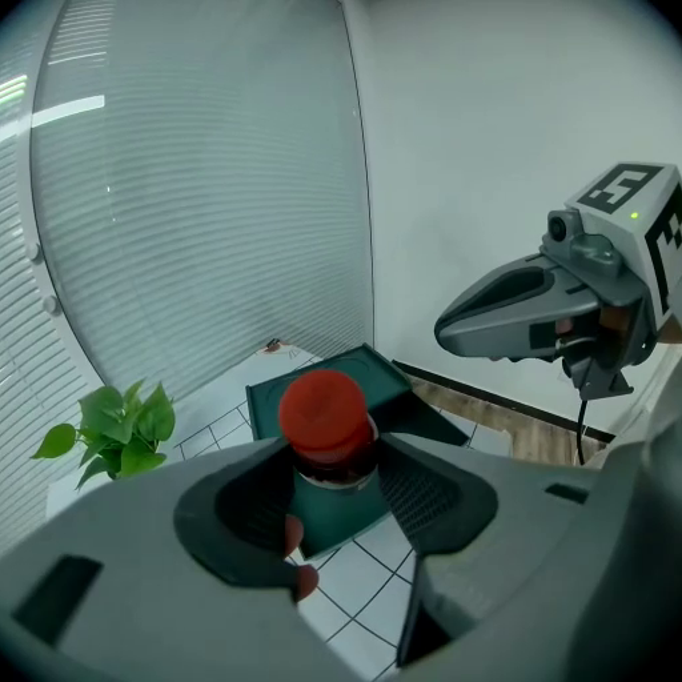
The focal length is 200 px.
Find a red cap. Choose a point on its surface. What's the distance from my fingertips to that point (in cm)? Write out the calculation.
Where the fingertips would meet: pixel (349, 431), depth ~ 11.0 cm
Red cap: pixel (325, 425), depth ~ 6.1 cm
Ahead = object depth - fingertip depth = 6.1 - 11.0 = -4.9 cm
Right of the fingertips ~ -1.1 cm
Down from the fingertips ~ -2.6 cm
Distance = sqrt(ahead**2 + right**2 + down**2) = sqrt((-4.9)**2 + (-1.1)**2 + (-2.6)**2) = 5.7 cm
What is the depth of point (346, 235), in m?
0.789
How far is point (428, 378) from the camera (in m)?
1.362
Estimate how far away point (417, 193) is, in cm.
71.4
